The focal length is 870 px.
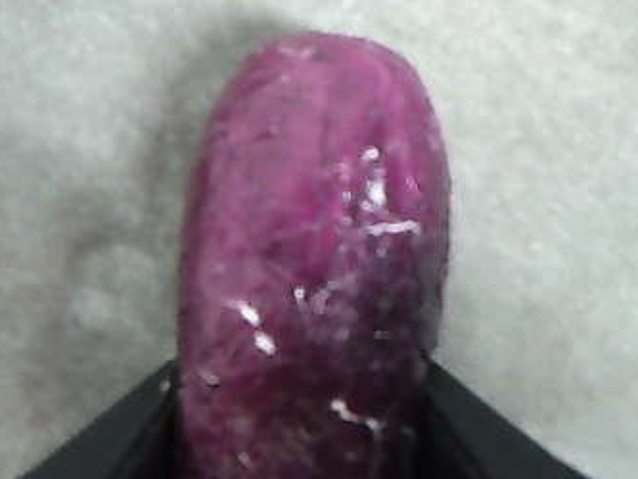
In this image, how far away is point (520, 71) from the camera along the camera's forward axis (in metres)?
0.156

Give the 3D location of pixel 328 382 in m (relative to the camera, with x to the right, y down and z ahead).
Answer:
(0.001, 0.017, 0.102)

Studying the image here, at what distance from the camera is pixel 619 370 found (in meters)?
0.153

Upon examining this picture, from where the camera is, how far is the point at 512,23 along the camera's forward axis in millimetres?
156

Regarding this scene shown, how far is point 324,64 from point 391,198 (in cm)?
2.0

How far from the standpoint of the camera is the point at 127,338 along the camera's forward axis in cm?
15.1

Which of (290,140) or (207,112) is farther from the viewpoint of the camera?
(207,112)

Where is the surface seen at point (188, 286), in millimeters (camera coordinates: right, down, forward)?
(-16, 6, 109)

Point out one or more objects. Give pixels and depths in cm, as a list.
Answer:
- eggplant (319, 246): 10.0 cm

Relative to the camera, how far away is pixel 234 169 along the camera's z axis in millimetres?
106

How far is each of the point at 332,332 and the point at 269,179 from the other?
0.064ft

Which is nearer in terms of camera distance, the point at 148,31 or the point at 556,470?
the point at 556,470

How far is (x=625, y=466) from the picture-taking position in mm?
153

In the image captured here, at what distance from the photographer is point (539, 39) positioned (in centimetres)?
15.6

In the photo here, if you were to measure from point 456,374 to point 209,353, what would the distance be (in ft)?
0.202

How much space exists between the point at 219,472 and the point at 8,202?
0.072m

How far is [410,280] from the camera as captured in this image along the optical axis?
0.106 meters
